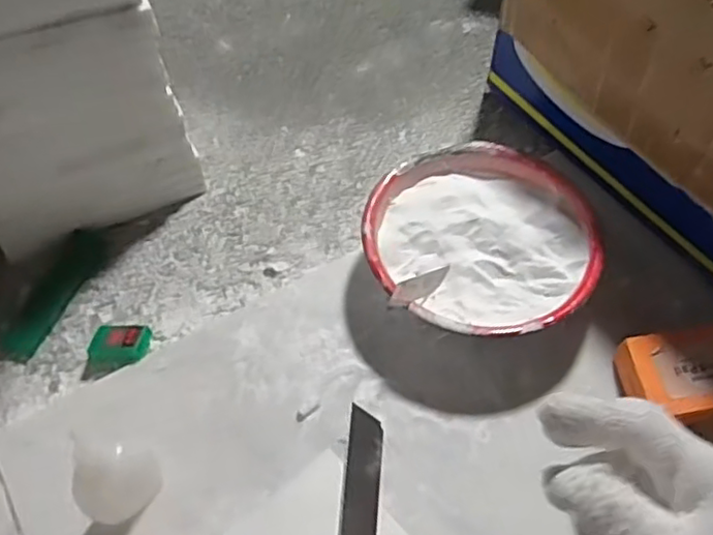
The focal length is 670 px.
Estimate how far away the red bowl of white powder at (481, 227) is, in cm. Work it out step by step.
Opposite edges: (361, 239), (601, 239)
Physical size ≈ 17.7 cm
Apparent size = 601 − 361 = 240 px
Depth = focal length × physical size ÷ apparent size = 670 × 17.7 ÷ 240 = 49.4 cm
